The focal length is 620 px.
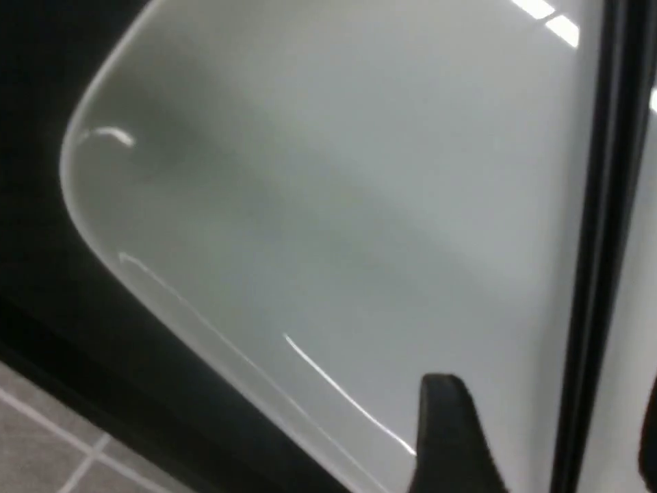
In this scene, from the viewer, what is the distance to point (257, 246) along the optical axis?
197 millimetres

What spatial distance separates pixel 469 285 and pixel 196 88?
0.342 feet

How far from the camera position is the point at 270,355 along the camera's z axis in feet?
0.68

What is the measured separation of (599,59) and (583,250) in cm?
5.8

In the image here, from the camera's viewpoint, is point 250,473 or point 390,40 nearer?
point 390,40

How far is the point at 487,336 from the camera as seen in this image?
0.669ft

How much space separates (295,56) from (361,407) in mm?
116

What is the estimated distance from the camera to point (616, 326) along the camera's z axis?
0.20 metres

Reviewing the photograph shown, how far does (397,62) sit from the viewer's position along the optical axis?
18.2 cm

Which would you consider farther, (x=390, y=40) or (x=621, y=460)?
(x=621, y=460)

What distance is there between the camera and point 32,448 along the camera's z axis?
0.733ft

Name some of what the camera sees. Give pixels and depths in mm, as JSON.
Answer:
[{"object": "chopsticks", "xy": [606, 205], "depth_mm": 192}, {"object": "white plate", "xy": [325, 205], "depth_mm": 194}]

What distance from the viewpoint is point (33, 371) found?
21.3cm

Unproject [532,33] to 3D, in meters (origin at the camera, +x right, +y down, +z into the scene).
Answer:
(0.058, -0.061, 0.179)

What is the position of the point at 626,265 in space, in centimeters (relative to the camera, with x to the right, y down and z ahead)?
(9.4, 0.6, 19.7)

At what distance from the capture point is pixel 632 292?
199 millimetres
